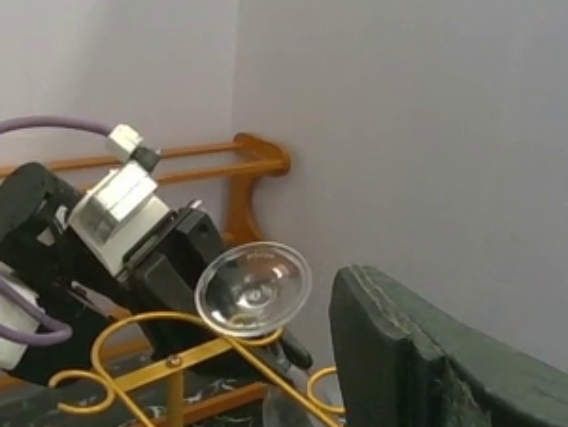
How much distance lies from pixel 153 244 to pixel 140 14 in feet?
1.625

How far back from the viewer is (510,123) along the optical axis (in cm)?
74.8

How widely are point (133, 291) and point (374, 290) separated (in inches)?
14.07

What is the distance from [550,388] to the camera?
87mm

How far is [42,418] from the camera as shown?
33.48 inches

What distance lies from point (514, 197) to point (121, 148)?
455 millimetres

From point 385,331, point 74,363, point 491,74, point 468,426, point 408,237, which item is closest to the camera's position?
point 468,426

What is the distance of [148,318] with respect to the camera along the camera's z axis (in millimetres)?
456

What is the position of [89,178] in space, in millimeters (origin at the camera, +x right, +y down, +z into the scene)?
(-234, -42, 873)

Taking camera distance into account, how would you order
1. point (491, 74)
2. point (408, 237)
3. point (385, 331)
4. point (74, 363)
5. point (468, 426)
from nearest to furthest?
point (468, 426)
point (385, 331)
point (74, 363)
point (491, 74)
point (408, 237)

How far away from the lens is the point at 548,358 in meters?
0.767

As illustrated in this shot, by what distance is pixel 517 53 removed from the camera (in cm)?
73.0

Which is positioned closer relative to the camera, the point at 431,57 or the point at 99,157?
the point at 431,57

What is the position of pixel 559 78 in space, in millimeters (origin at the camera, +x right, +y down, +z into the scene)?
(250, -124, 706)

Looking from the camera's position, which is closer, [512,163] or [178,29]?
[512,163]

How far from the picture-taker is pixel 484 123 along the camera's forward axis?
2.523 feet

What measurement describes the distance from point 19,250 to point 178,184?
493 millimetres

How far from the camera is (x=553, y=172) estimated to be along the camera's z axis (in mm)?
728

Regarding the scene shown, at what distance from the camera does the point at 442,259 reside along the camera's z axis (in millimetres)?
833

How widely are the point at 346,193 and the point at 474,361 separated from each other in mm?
817

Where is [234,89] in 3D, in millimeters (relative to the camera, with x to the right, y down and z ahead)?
(-68, -168, 1005)

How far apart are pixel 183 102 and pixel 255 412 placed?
399 millimetres

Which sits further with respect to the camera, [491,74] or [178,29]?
[178,29]
